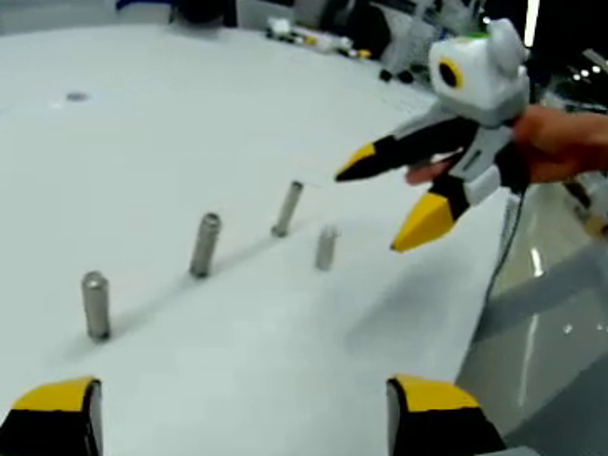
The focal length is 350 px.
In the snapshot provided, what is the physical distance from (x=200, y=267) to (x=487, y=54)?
0.905ft

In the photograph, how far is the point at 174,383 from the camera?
0.20 m

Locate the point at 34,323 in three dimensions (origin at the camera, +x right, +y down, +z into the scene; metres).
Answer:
(-0.175, 0.067, 0.179)

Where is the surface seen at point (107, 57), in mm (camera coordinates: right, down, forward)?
(-406, -370, 606)

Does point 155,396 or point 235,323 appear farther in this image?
point 235,323

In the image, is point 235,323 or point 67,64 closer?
point 235,323

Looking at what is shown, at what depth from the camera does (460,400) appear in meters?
0.09

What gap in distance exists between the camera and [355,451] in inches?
7.90

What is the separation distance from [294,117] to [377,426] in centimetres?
52.2

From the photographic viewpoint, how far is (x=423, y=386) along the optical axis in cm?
10.0

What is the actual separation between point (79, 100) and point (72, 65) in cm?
19.1

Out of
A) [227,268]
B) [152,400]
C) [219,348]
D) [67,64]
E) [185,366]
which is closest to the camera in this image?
[152,400]

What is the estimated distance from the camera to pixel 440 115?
0.974 feet

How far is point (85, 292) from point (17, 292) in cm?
8.8

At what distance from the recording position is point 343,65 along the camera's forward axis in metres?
1.26

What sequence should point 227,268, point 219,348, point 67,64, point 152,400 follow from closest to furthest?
1. point 152,400
2. point 219,348
3. point 227,268
4. point 67,64

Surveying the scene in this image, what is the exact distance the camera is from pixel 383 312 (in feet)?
1.02

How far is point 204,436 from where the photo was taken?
0.579ft

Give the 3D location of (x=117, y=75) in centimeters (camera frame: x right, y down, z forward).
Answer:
(-32.9, -28.1, 53.4)

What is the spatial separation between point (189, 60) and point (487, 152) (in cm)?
70.4

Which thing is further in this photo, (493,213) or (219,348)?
(493,213)

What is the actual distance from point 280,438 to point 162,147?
0.34 meters

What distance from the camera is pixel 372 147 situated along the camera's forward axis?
0.32m
